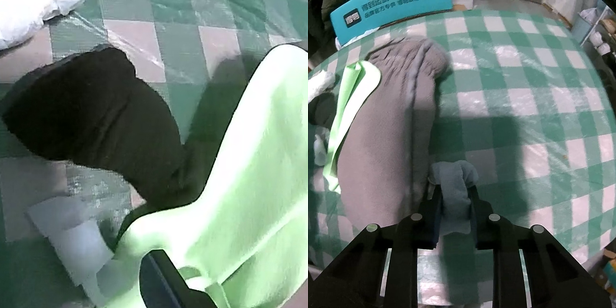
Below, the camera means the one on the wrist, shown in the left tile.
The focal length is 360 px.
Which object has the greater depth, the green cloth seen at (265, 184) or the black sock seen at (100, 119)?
Comparing the green cloth seen at (265, 184) with the black sock seen at (100, 119), the object at greater depth is the green cloth.
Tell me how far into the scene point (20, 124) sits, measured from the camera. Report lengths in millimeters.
Point (20, 124) lies at roughly 119 millimetres from the camera.
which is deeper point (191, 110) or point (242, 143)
Out of point (191, 110) and point (242, 143), the one further from the camera is point (191, 110).
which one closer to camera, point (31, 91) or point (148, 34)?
Between point (148, 34) and point (31, 91), the nearer to the camera turns out to be point (31, 91).
